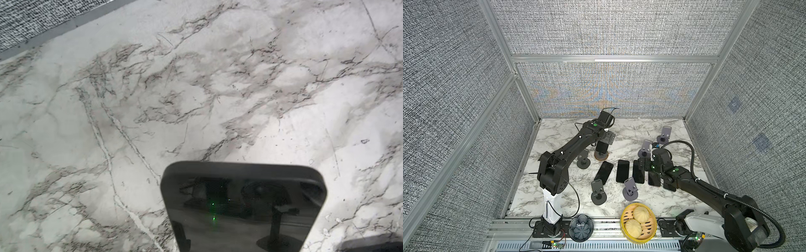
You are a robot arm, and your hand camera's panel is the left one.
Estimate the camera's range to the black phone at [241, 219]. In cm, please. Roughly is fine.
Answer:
Around 10 cm.
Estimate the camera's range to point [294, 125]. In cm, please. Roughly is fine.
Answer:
Around 25 cm.
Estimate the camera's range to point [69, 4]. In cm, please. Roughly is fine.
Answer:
Around 34 cm.
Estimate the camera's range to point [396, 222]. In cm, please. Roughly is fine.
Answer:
Around 21 cm.
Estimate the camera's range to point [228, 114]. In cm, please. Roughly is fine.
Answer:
Around 26 cm.
